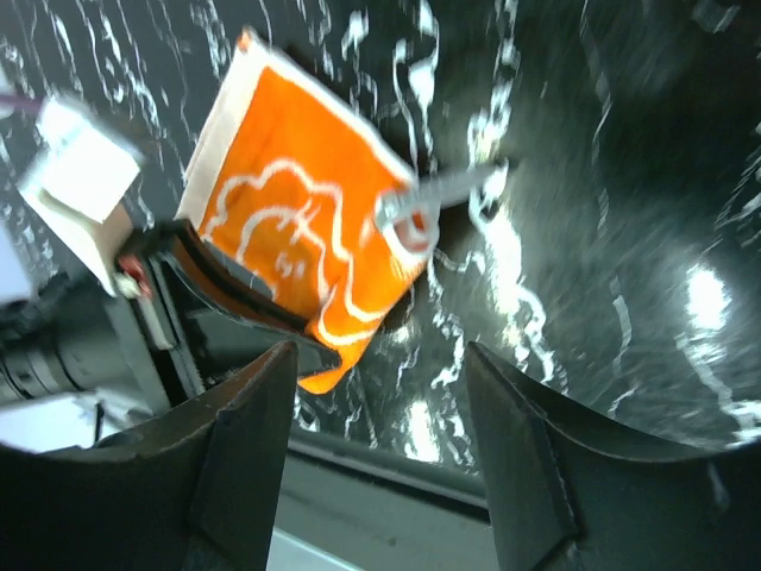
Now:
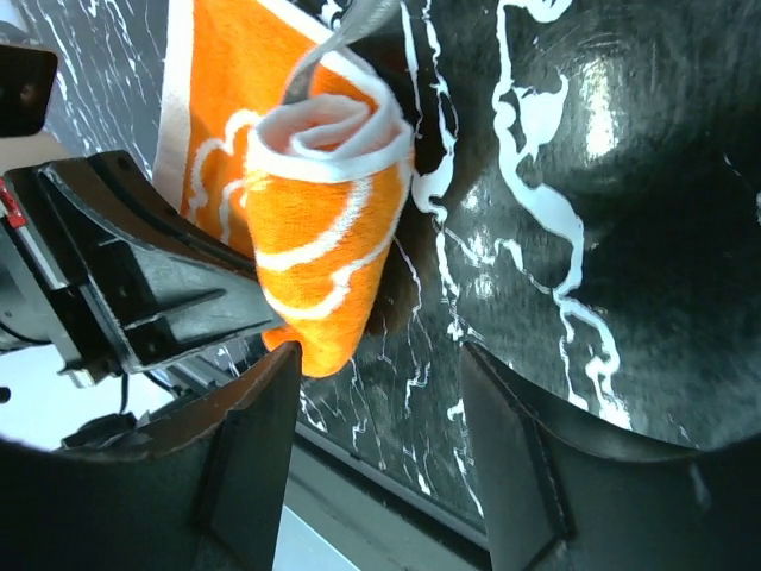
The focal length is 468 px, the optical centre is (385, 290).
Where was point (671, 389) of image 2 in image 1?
[572, 332]
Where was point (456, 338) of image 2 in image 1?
[439, 324]
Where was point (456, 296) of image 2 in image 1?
[439, 296]
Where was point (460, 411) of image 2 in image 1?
[442, 379]
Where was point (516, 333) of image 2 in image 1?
[481, 314]
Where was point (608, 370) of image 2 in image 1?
[538, 328]
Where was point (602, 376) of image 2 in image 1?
[534, 332]
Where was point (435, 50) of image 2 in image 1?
[429, 147]
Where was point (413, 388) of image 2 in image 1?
[404, 370]
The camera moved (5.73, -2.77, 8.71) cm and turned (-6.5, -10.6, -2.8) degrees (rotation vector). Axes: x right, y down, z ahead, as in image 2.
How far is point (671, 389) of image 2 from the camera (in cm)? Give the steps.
Match in image 1: (572, 332)
Lens distortion: small
Corrected for the turn = (572, 332) rotated by (6.5, 10.6, 2.8) degrees = (679, 292)
Shift in y = 292 - 389 = -97 px
Pixels from centre = 292 - 290 = 2 px
Depth = (focal length * move down - pixels from centre * move ahead) / shift = (468 * (-2.77) - 2 * 8.71) / (-97) = (-1296.36 - 17.42) / (-97) = -1313.78 / (-97) = 13.5 cm
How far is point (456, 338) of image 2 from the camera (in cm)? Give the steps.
Match in image 1: (439, 324)
Lens distortion: small
Corrected for the turn = (439, 324) rotated by (6.5, 10.6, 2.8) degrees = (529, 276)
Shift in x = 529 - 456 = 73 px
Pixels from centre = 529 - 385 = 144 px
Depth = (focal length * move right - pixels from centre * move ahead) / shift = (468 * 5.73 - 144 * 8.71) / 73 = (2681.64 - 1254.24) / 73 = 1427.4 / 73 = 19.6 cm
